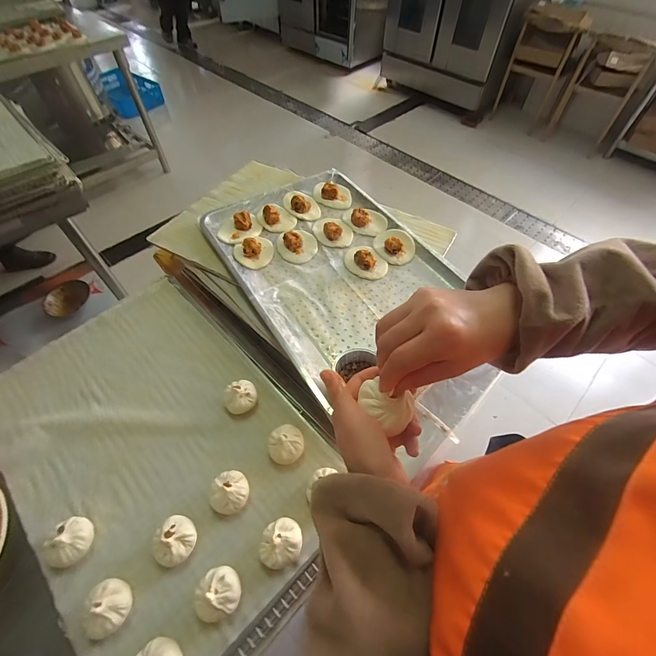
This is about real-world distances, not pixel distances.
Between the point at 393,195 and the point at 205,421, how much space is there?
2083mm

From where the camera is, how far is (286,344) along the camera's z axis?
1.949 feet

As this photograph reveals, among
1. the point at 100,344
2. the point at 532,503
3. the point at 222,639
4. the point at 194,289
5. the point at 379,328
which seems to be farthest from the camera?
the point at 194,289

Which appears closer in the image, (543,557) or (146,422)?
(543,557)

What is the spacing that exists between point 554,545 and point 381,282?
0.57 meters

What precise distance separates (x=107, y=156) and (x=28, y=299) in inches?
37.63

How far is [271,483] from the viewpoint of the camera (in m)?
0.52

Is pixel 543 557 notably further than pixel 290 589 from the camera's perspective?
No

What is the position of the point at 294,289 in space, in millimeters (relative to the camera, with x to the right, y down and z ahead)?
(-66, -76, 678)

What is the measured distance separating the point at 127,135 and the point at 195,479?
2210 millimetres

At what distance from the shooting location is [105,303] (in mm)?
1426

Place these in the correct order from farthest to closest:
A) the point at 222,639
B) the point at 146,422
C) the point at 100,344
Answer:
the point at 100,344
the point at 146,422
the point at 222,639

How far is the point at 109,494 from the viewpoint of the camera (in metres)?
0.51

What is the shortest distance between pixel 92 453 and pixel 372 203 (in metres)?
0.74

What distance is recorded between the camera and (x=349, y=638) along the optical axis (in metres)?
0.21

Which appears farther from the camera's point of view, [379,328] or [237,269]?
[237,269]

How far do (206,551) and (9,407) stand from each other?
1.348ft

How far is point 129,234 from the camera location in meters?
1.79

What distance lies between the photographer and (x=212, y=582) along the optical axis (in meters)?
0.42

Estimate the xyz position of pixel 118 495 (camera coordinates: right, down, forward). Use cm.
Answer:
(-31.3, 24.9, 51.0)

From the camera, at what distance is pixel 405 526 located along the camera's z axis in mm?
234

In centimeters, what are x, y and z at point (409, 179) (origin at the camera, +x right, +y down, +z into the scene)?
(53.9, -98.3, 226.6)

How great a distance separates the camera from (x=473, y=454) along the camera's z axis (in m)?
0.61
